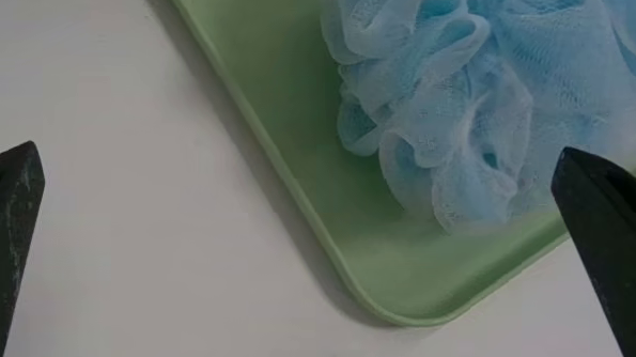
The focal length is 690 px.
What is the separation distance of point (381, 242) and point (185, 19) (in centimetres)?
12.9

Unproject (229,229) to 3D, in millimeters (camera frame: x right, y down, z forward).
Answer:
(-37, 21, 284)

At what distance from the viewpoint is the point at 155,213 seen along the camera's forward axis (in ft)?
0.908

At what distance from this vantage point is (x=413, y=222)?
310mm

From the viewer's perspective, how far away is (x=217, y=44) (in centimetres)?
30.6

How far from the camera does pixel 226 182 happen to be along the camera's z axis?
29.0 centimetres

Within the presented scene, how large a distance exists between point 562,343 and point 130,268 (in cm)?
19.2

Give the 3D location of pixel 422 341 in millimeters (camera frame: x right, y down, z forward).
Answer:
(43, 69, 296)

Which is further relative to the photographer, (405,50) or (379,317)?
(379,317)

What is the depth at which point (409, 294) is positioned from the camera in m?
0.298

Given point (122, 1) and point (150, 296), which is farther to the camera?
point (122, 1)

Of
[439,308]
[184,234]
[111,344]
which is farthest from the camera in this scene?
[439,308]

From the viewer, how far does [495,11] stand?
0.238 meters

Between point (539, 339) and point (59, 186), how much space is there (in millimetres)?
216

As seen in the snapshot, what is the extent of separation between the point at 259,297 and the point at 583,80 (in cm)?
14.3

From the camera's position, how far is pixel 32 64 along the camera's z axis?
28.0 cm

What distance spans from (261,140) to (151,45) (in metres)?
0.066

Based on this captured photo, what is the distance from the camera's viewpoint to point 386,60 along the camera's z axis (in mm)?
244

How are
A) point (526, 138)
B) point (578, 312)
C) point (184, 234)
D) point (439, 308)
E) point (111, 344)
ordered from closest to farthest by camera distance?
point (526, 138), point (111, 344), point (184, 234), point (439, 308), point (578, 312)

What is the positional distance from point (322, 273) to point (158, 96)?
103 mm

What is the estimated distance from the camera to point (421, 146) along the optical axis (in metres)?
0.244

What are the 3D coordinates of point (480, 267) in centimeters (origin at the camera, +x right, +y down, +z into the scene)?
(7.1, 4.0, 31.3)

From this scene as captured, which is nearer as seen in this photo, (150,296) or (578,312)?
(150,296)
